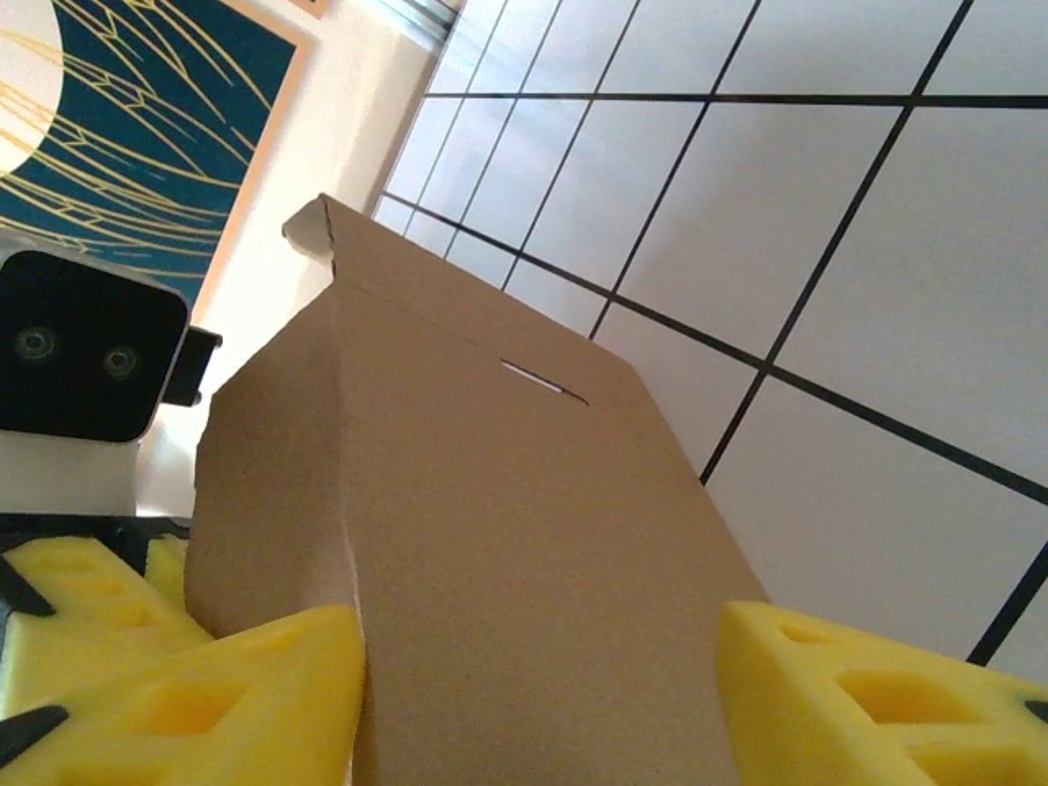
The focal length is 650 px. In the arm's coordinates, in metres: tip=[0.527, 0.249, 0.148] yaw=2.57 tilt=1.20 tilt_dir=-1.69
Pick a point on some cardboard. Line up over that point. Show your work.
Cardboard: at (521, 533)
Spot straight below the gripper: (919, 693)
Error right in the picture ≈ -0.033 m
Error up in the picture ≈ 0.030 m
Picture right, in the arm's axes = (cos(yaw), sin(yaw)) = (cos(2.57), sin(2.57)) = (-0.841, 0.541)
Picture up, in the arm's axes = (-sin(yaw), cos(yaw)) = (-0.541, -0.841)
Move = error right * picture right + error up * picture up = -0.033 * (-0.841, 0.541) + 0.030 * (-0.541, -0.841) = (0.012, -0.043) m
New position = tip + move = (0.527, 0.249) + (0.012, -0.043) = (0.539, 0.206) m
Length of the move = sqrt(0.012^2 + (-0.043)^2) = 0.045 m
Lined up before the move (within 0.02 m)? 0.045 >= 0.02, so no
